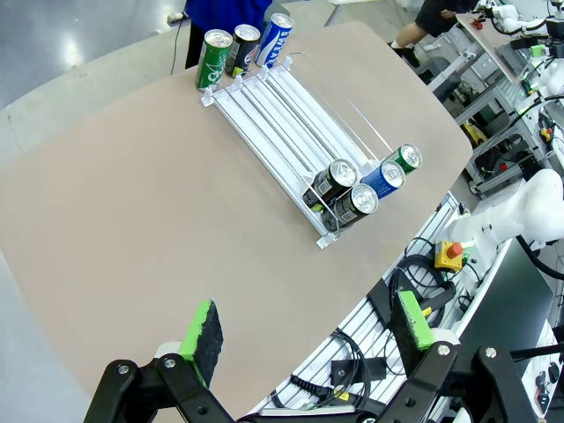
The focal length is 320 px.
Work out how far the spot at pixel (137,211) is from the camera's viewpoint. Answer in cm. 49.3 centimetres
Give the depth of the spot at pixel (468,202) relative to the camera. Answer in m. 2.198 metres
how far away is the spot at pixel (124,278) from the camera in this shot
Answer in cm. 45.2 centimetres
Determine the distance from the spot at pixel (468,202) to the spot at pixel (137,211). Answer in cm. 240.5 centimetres
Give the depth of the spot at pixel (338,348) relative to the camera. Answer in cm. 68.6 centimetres
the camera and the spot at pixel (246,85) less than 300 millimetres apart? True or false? False
